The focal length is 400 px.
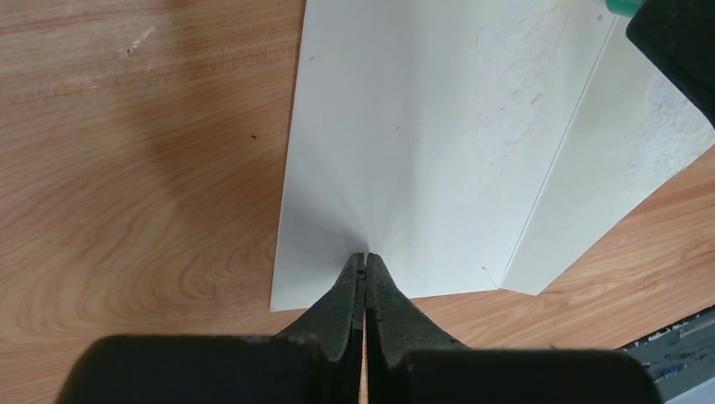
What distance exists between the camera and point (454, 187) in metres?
0.15

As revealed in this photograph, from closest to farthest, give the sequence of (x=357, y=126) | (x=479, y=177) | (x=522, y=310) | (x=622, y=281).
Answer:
(x=357, y=126)
(x=479, y=177)
(x=522, y=310)
(x=622, y=281)

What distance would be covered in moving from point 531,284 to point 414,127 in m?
0.12

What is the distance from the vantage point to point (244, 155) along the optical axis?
0.12m

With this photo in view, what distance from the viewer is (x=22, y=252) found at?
111mm

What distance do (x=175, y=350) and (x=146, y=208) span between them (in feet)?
0.32

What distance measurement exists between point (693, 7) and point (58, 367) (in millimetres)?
199

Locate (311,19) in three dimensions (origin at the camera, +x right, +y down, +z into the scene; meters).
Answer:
(-0.012, -0.048, 0.107)

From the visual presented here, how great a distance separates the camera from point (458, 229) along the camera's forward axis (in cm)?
16.3

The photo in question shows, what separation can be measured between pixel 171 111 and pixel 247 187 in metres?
0.03

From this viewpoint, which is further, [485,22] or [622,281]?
[622,281]

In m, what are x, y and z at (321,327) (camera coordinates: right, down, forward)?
(-0.007, 0.025, 0.080)

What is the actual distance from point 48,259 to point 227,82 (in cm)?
7.2

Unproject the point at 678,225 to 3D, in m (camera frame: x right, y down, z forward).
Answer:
(0.184, 0.013, 0.221)

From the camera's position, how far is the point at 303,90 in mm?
116

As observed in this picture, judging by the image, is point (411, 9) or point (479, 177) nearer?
point (411, 9)

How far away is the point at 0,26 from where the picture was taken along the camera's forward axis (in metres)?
0.09

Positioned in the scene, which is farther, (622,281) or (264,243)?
(622,281)

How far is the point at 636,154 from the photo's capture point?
17.7cm

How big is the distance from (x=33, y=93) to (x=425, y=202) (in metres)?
0.12

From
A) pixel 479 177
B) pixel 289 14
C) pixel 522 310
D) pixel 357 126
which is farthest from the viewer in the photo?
pixel 522 310

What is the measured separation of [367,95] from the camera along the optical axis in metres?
0.12

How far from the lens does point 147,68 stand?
100mm
